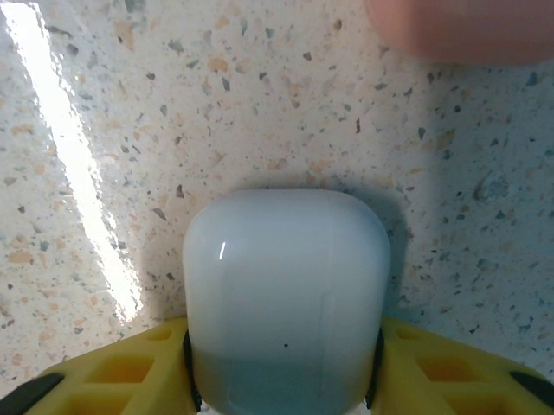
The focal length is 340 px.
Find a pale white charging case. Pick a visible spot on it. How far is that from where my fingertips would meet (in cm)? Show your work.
Where the fingertips would meet: pixel (283, 336), depth ~ 9.3 cm
Pale white charging case: pixel (287, 265), depth ~ 6.7 cm
Ahead = object depth - fingertip depth = 6.7 - 9.3 = -2.6 cm
Right of the fingertips ~ 0.0 cm
Down from the fingertips ~ -2.4 cm
Straight-line distance = sqrt(ahead**2 + right**2 + down**2) = sqrt((-2.6)**2 + 0.0**2 + (-2.4)**2) = 3.5 cm
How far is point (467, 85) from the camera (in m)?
0.075
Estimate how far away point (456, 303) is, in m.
0.095
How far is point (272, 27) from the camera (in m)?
0.069
